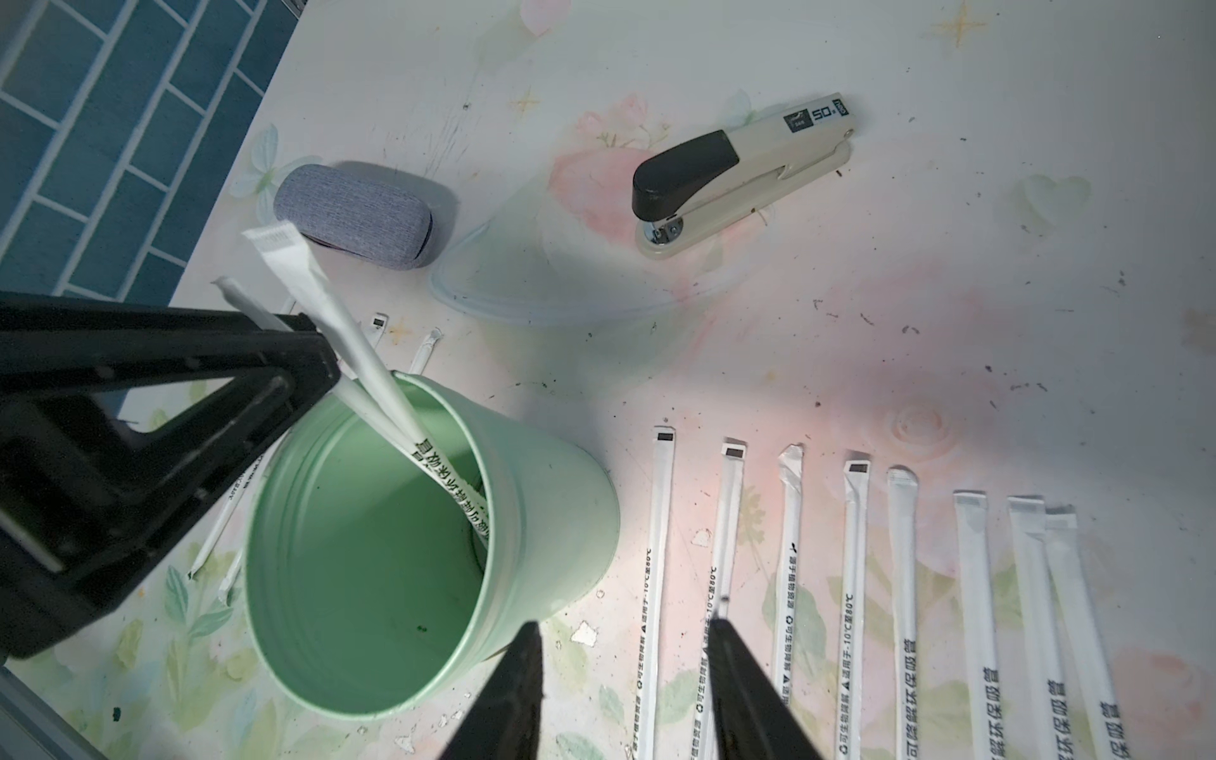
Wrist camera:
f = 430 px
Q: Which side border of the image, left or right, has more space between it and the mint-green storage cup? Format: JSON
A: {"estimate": "right"}
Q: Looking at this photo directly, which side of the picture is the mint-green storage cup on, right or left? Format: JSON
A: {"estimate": "left"}
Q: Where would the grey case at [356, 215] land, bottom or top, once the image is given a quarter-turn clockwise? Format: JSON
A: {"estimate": "top"}
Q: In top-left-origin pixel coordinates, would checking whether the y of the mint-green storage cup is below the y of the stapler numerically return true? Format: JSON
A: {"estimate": "no"}
